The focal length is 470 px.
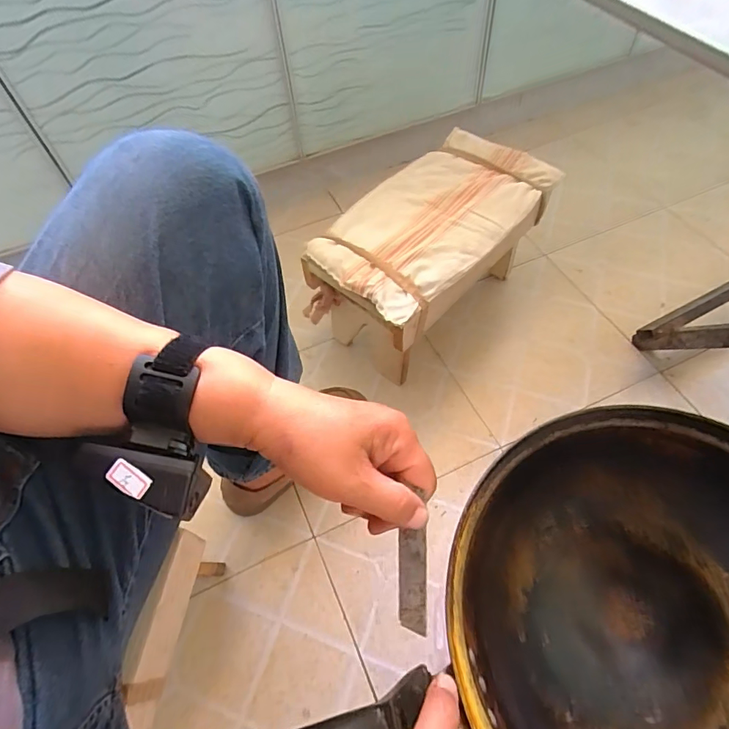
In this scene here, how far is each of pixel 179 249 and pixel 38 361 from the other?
0.397 feet

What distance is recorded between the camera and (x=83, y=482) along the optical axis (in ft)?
1.04

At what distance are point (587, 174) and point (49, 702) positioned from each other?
1.23 m

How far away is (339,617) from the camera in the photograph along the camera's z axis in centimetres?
59.6

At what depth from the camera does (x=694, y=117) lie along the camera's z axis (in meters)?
1.12

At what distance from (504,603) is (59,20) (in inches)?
36.43

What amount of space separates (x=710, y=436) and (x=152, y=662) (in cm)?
52.8

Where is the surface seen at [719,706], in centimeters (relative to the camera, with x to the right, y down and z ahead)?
(28.0, 27.0, 36.8)

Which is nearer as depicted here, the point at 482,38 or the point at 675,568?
the point at 675,568

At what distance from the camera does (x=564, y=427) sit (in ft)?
1.31

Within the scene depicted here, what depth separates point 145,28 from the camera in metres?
0.69

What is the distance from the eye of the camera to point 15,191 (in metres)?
0.80

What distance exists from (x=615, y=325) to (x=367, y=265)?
49.7 cm

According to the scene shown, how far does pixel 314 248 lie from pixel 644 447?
0.45 m

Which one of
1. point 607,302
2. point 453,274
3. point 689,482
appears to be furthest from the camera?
point 607,302

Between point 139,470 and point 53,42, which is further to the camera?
point 53,42

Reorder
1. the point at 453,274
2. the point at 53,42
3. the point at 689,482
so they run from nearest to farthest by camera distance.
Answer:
the point at 689,482 < the point at 453,274 < the point at 53,42

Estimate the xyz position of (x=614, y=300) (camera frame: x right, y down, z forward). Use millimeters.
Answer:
(451, -116, 839)

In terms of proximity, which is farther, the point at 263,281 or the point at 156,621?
the point at 156,621

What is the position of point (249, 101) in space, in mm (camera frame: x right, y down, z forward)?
(-200, -459, 813)

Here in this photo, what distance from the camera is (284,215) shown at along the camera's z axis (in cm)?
95.2

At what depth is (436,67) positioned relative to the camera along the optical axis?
0.98 metres

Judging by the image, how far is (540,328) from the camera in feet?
2.69
